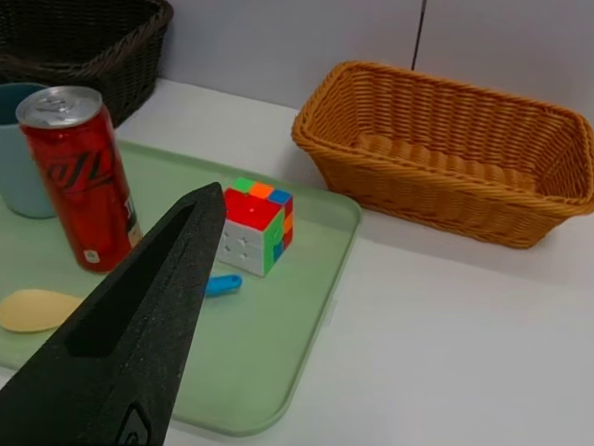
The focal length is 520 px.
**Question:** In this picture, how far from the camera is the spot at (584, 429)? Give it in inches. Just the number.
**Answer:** 14.1

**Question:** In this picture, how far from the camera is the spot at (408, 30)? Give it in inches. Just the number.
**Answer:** 22.5

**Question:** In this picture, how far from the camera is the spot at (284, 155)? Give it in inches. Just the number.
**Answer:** 24.2

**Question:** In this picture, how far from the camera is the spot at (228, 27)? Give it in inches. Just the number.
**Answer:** 25.8

